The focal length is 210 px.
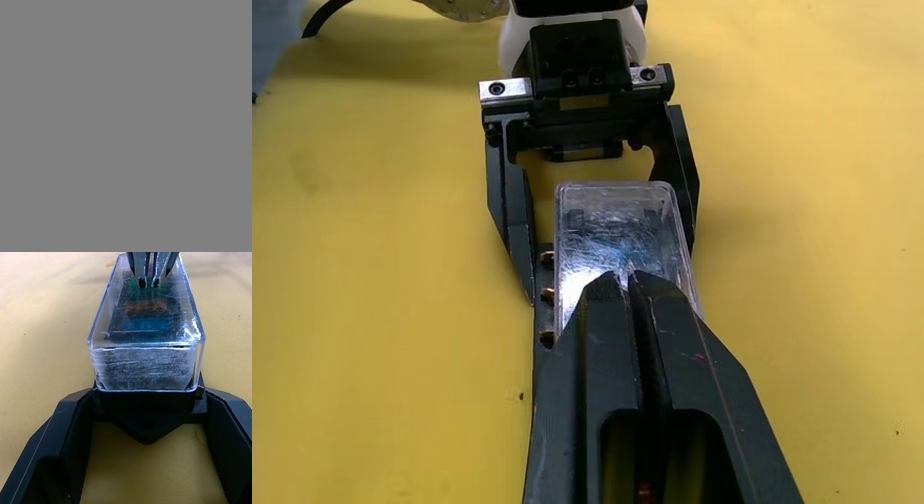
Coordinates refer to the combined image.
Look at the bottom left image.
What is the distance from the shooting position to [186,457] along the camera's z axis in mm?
82

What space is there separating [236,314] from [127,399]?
4.47 inches

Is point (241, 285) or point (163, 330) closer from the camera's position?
point (163, 330)

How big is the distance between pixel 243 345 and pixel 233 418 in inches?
2.83

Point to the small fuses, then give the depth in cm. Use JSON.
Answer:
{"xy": [145, 310], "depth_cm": 8.1}

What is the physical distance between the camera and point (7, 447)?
9.0 centimetres

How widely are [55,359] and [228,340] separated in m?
0.106

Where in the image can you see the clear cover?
(146, 326)

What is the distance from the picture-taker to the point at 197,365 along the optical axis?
0.068m

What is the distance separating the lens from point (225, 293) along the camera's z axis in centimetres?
16.3

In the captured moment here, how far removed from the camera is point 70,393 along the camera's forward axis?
0.107 m

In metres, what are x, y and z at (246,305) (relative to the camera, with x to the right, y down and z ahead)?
(0.088, -0.053, 0.149)

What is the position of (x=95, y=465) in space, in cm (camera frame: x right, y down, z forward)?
(-1.2, 3.5, 8.1)

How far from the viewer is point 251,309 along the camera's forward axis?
5.70 inches

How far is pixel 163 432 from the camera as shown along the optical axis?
0.076m

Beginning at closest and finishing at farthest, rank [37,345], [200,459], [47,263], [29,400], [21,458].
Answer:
[21,458] → [200,459] → [29,400] → [37,345] → [47,263]

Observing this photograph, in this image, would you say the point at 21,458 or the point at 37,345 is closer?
the point at 21,458

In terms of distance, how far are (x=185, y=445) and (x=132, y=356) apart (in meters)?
0.045

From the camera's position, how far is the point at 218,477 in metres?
0.076
